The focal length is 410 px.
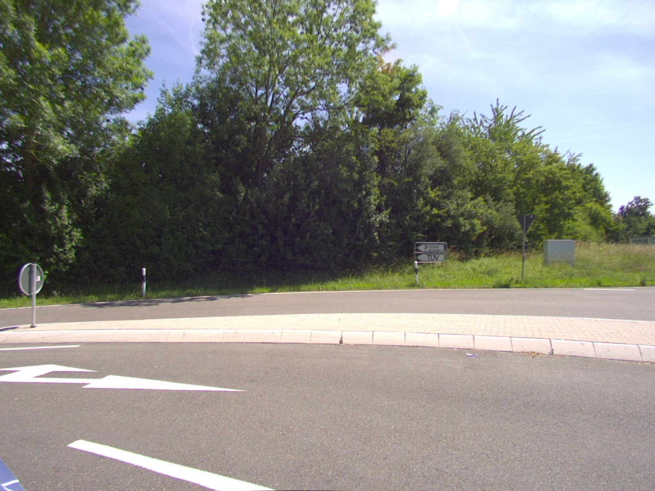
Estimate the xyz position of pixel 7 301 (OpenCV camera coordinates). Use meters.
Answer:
(-10.44, 1.79, 12.71)

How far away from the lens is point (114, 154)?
17773 millimetres

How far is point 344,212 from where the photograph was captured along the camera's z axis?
19.0 m

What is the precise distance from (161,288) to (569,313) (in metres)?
14.2

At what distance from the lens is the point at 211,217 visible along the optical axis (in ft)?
57.6

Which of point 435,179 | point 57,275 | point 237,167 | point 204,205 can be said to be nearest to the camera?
point 57,275

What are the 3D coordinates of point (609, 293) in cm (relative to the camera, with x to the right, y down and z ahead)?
(911, 150, 1388)

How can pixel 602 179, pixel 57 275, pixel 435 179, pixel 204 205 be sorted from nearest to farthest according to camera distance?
pixel 57 275
pixel 204 205
pixel 435 179
pixel 602 179

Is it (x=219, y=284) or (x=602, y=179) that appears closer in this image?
(x=219, y=284)

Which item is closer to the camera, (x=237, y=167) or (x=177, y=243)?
(x=177, y=243)

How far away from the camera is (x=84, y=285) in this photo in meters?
15.8

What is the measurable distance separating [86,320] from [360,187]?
13246mm

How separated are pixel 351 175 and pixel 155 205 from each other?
8583 millimetres

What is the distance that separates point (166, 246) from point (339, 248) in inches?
301

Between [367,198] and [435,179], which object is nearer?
[367,198]

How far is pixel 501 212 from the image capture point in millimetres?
23782

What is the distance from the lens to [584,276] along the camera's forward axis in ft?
61.3

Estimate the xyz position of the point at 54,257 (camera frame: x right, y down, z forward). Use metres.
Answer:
(-10.29, 0.45, 14.74)

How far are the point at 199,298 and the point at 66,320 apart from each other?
4.45 m

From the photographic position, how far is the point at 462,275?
62.5 ft

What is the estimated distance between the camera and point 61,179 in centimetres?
1607

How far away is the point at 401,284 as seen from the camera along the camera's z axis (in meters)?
16.6

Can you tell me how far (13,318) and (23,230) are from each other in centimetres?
629
